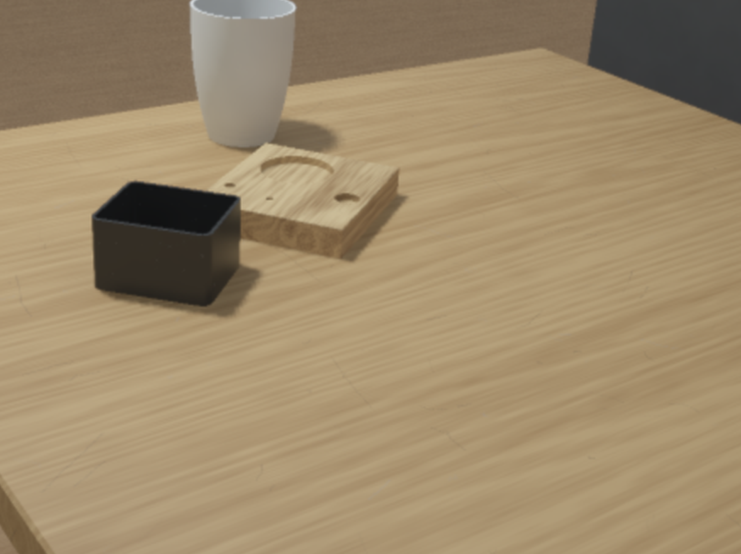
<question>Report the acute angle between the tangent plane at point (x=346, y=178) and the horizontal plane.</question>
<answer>0°.</answer>
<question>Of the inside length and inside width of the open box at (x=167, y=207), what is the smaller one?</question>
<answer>2 in.</answer>
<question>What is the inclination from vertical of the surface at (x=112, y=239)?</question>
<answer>0°.</answer>
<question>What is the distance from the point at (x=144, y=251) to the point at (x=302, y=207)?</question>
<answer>5 in.</answer>
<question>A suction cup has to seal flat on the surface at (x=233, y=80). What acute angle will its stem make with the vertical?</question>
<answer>84°.</answer>
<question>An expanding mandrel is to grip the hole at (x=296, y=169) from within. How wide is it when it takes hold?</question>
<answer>2 in.</answer>
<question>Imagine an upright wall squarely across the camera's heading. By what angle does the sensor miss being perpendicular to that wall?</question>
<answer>63°.</answer>
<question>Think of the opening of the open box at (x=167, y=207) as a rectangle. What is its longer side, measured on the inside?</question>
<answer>3 in.</answer>
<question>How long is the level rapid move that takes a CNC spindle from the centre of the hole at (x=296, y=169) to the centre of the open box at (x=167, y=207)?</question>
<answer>6 in.</answer>
